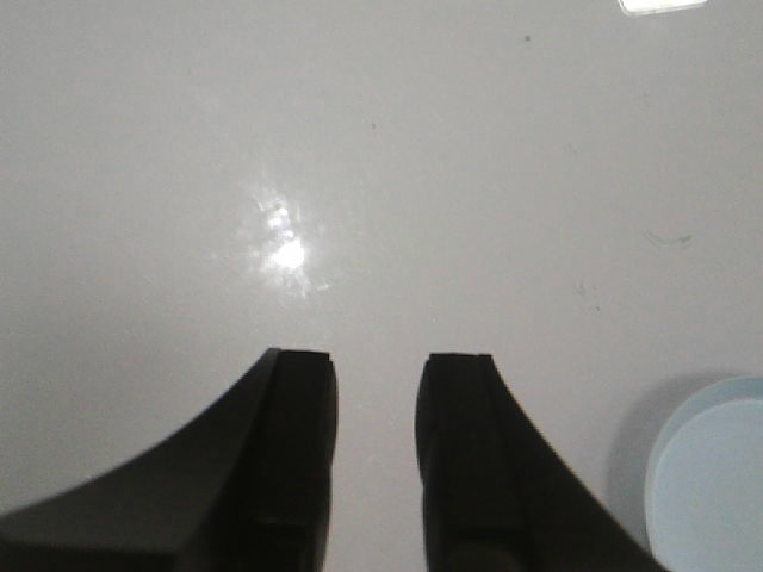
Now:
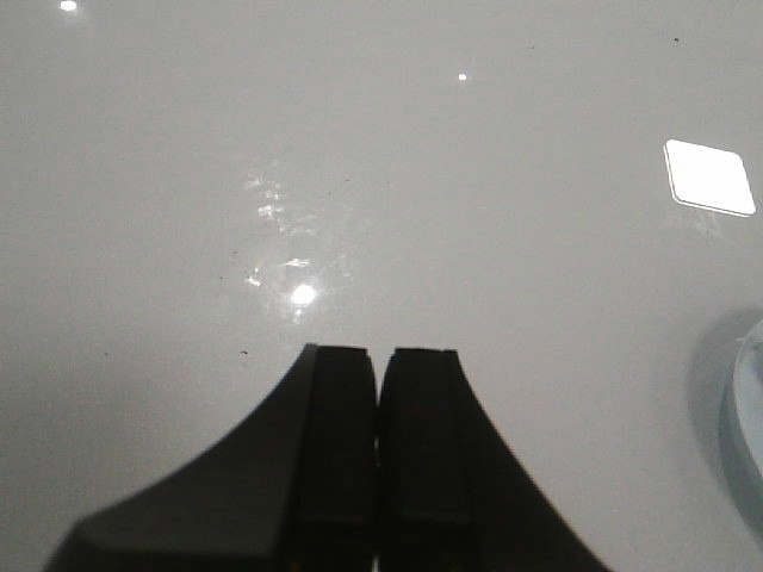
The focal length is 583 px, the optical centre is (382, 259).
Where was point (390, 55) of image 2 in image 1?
[216, 201]
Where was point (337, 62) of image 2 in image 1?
[162, 237]
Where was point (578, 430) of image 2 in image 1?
out of view
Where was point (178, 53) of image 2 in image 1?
out of view
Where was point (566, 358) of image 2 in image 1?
hidden
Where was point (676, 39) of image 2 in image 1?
[522, 36]
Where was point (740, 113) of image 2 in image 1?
[606, 117]
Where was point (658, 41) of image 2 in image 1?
[502, 47]
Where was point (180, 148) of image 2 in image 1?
[29, 433]
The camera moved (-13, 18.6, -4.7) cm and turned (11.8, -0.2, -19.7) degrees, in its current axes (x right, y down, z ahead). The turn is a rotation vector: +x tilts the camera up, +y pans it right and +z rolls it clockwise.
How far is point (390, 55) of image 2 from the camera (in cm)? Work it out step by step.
Match in image 1: (216, 201)
Lens distortion: small
With the camera's turn undone = (216, 201) rotated by (-11.8, 0.2, 19.7) degrees = (228, 267)
Parallax in y = 267 - 55 = 212 px
Pixels from centre = 267 - 259 = 8 px
Depth = (focal length * move down - pixels from centre * move ahead) / parallax = (583 * 18.6 - 8 * (-4.7)) / 212 = (10843.8 - (-37.6)) / 212 = 10881.4 / 212 = 51.3 cm
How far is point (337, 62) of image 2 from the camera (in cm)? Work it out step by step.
Match in image 1: (162, 237)
Lens distortion: small
With the camera's turn undone = (162, 237) rotated by (-11.8, 0.2, 19.7) degrees = (164, 282)
Parallax in y = 282 - 62 = 220 px
Pixels from centre = 282 - 259 = 23 px
Depth = (focal length * move down - pixels from centre * move ahead) / parallax = (583 * 18.6 - 23 * (-4.7)) / 220 = (10843.8 - (-108.1)) / 220 = 10951.9 / 220 = 49.8 cm
